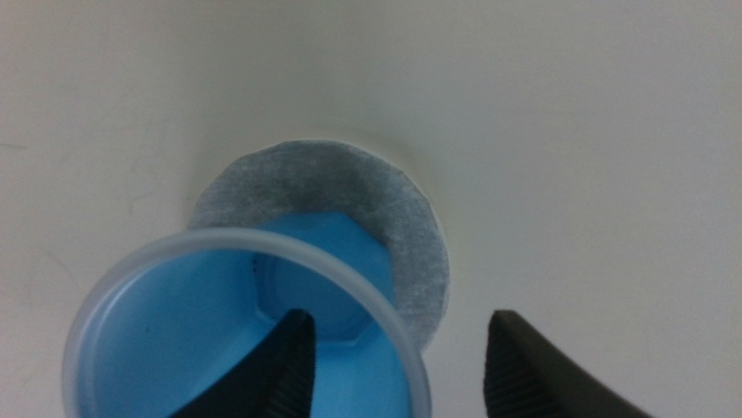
- Measure the gap from the fingertips to the cup seen at <174, 331>. No need to be exact.
- 8 cm.
